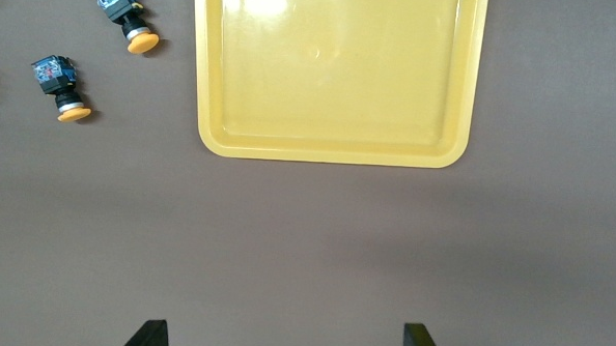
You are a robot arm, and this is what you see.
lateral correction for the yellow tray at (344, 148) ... Right
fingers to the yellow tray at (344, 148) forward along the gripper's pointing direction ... 36.5 centimetres
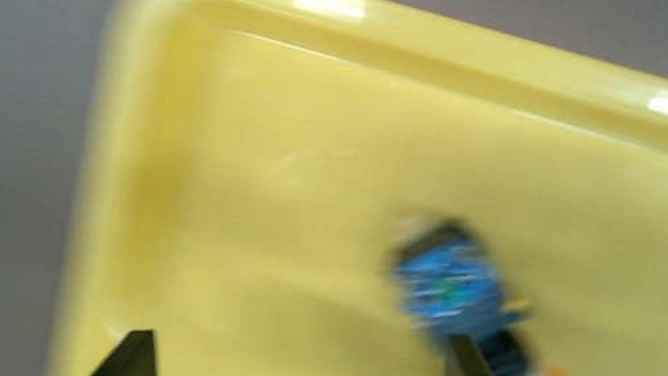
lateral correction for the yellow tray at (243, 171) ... Left
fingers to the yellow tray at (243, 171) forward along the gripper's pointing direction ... 6.8 centimetres
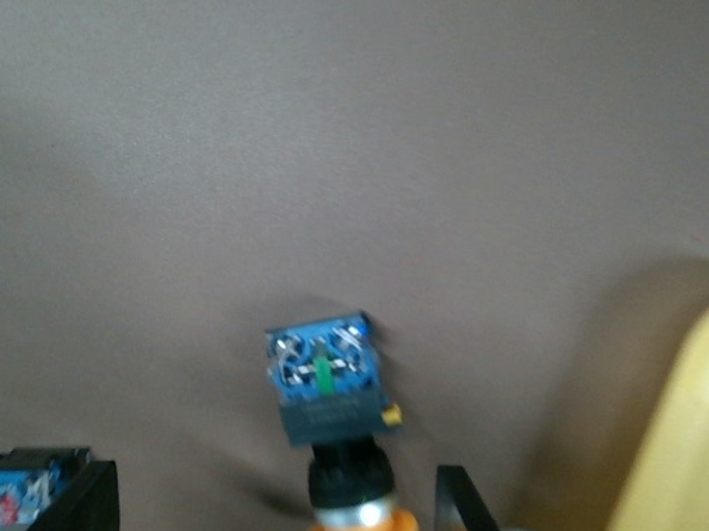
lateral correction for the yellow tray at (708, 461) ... Right
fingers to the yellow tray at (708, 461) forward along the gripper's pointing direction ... 2.5 centimetres
